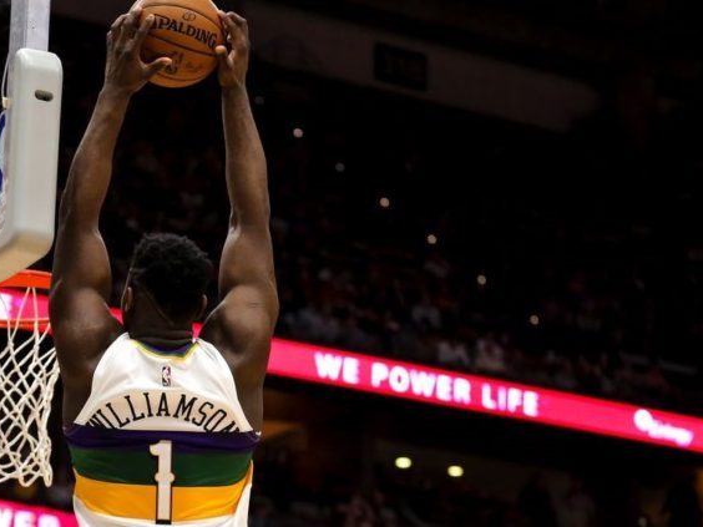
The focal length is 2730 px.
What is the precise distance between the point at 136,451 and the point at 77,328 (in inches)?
9.0

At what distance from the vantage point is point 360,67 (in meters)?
24.2

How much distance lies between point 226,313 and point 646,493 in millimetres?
22434

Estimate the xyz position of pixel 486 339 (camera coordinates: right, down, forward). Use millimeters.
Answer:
(1025, 577, 20692)

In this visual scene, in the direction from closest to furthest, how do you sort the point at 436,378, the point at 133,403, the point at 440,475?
the point at 133,403
the point at 436,378
the point at 440,475

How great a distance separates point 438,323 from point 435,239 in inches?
86.4

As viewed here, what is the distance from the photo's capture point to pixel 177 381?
4.41 m

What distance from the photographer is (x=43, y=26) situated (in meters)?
5.30

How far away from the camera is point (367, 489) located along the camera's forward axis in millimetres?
22234

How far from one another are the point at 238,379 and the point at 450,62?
20599 mm

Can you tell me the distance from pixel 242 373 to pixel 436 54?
807 inches

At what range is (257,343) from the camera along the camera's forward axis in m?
4.62

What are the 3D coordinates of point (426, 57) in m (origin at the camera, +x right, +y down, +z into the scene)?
(0.69, -1.87, 24.84)

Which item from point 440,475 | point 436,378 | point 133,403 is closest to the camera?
point 133,403

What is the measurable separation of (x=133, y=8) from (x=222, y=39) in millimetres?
233

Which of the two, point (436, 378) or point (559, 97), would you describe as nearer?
point (436, 378)

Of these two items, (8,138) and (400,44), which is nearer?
(8,138)

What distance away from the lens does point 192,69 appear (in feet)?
16.7

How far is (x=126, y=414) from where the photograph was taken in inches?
172

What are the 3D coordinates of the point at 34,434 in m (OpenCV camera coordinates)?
(-1.94, 1.05, 16.70)

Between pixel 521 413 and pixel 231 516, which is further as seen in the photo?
pixel 521 413

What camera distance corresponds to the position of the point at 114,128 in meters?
4.70

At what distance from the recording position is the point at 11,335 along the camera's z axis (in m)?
7.93
